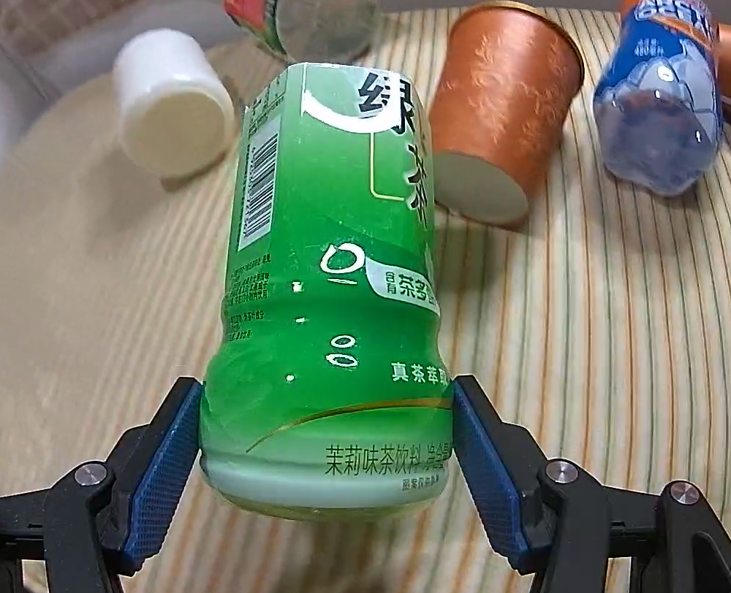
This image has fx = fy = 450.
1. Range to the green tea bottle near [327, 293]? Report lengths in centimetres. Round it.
10 centimetres.
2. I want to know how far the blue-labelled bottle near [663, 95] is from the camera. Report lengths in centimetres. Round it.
14 centimetres.
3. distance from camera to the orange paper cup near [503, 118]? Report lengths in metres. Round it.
0.16 metres.
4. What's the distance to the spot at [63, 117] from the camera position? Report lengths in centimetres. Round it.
37 centimetres.
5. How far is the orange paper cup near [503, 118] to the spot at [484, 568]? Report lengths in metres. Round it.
0.17 metres.
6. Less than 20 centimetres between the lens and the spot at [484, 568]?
Yep.
